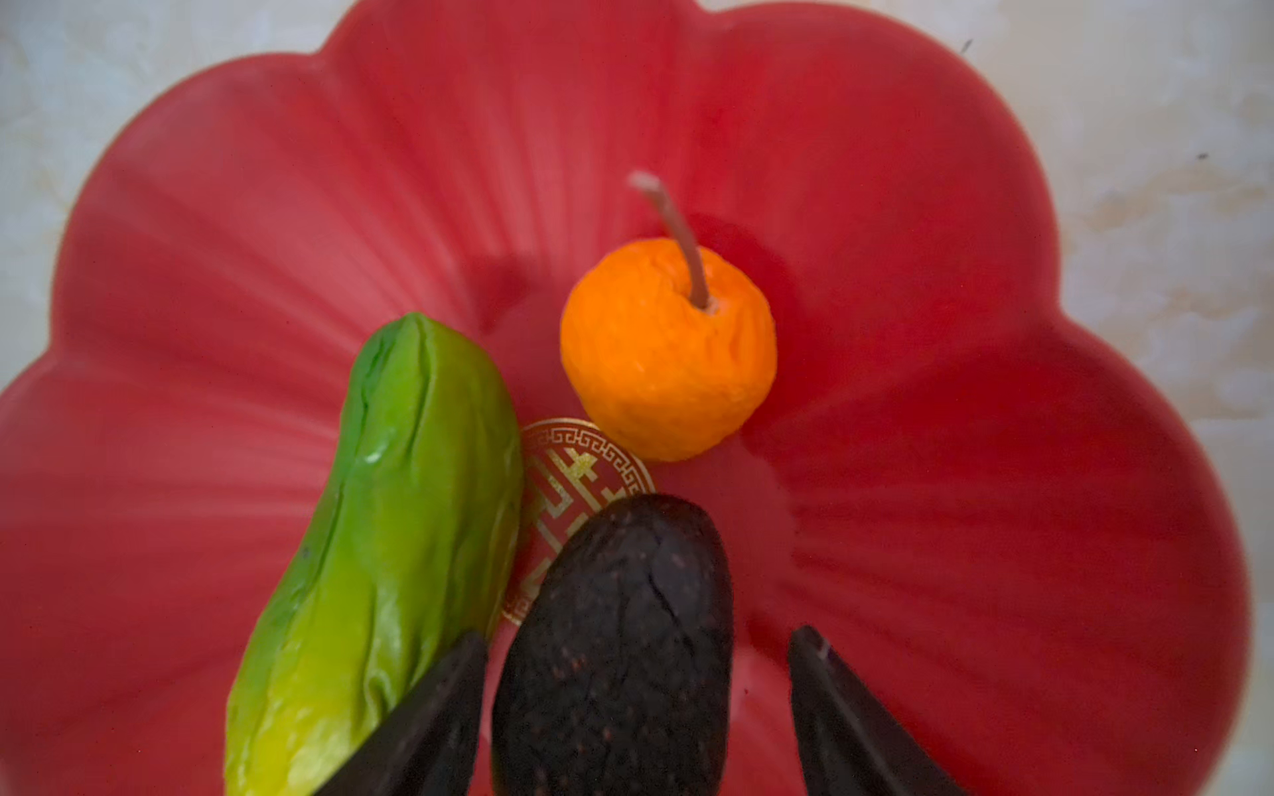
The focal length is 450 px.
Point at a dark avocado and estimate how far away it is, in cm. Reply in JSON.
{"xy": [612, 698], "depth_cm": 7.9}
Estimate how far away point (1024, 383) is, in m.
0.09
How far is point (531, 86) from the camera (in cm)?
10.8
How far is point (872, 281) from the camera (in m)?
0.10
